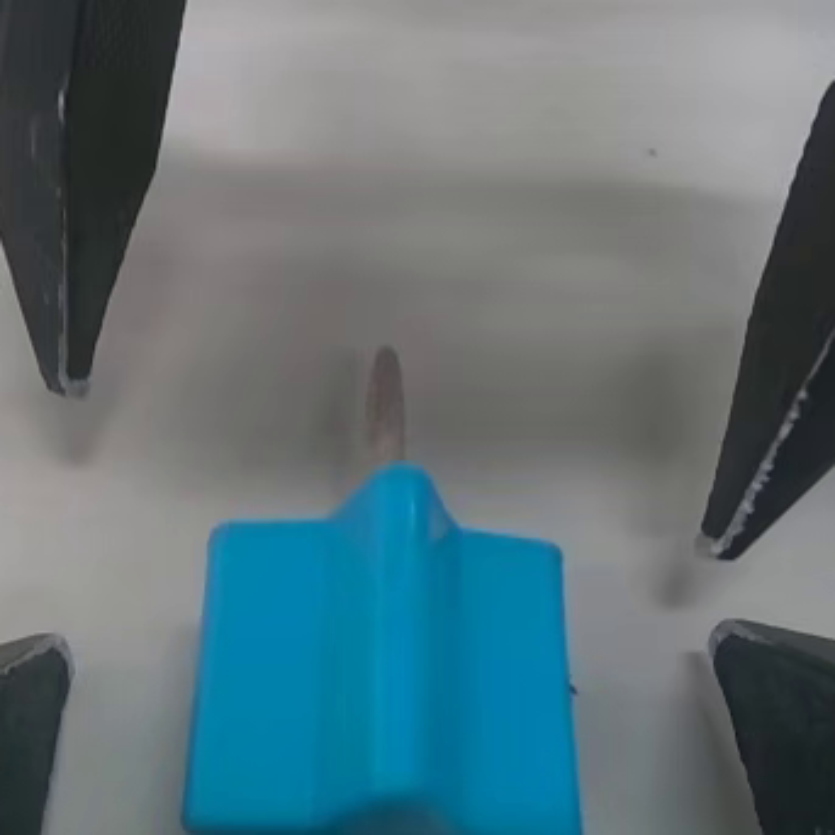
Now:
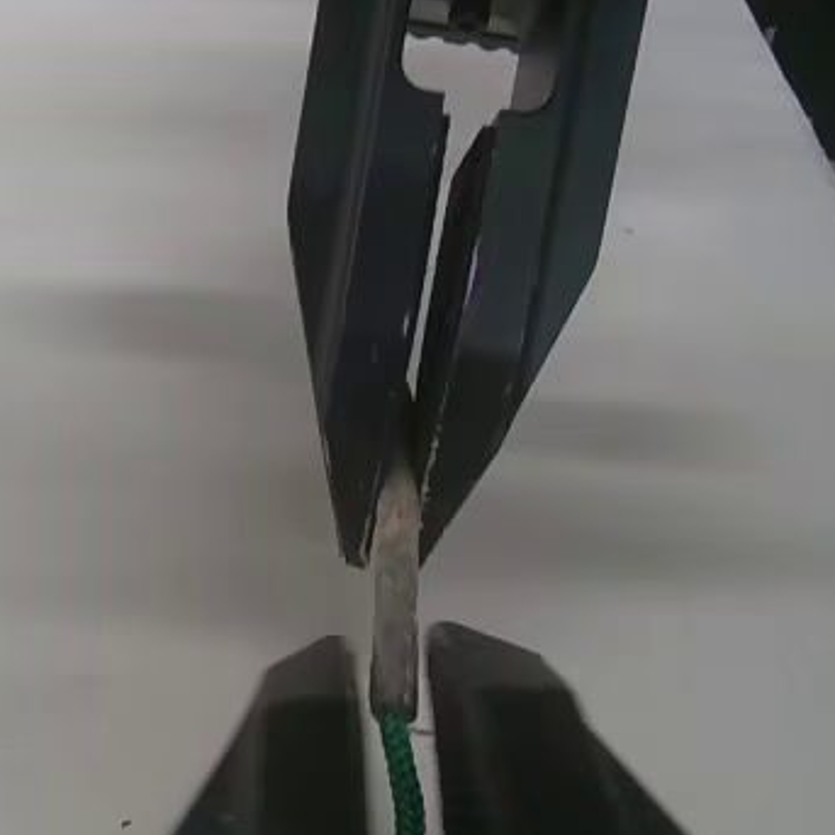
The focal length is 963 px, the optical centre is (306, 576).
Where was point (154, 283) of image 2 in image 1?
hidden
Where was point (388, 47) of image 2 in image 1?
moved
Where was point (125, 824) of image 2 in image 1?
out of view
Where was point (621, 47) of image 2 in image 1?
moved
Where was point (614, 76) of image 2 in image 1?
moved
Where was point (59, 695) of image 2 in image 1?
out of view
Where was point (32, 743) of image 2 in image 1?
out of view
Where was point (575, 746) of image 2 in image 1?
on the gripper
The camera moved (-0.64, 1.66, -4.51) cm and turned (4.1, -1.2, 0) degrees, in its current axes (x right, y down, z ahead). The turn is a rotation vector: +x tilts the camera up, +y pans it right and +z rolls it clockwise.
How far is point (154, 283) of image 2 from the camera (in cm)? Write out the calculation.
Match in image 1: hidden, so can't triangulate
Depth by eye ≈ 18.2 cm
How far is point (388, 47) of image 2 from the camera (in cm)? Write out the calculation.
Match in image 1: it moved, so can't triangulate
Depth by eye ≈ 10.3 cm
